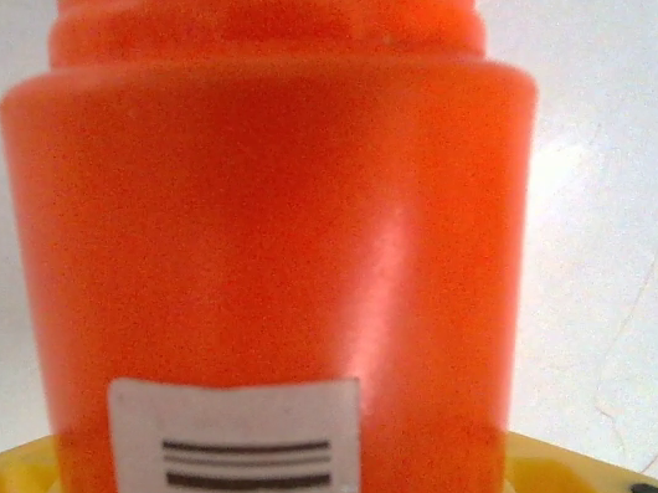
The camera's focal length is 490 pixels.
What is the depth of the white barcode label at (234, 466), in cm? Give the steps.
True span ≈ 2.6 cm
Edges: (116, 466), (359, 466)
Span in the image = 359 - 116 = 243 px
Depth = focal length × true span / span in the image = 490 × 2.6 / 243 = 5.2 cm
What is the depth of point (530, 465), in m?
0.070
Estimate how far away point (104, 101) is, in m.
0.045
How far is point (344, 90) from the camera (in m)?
0.045
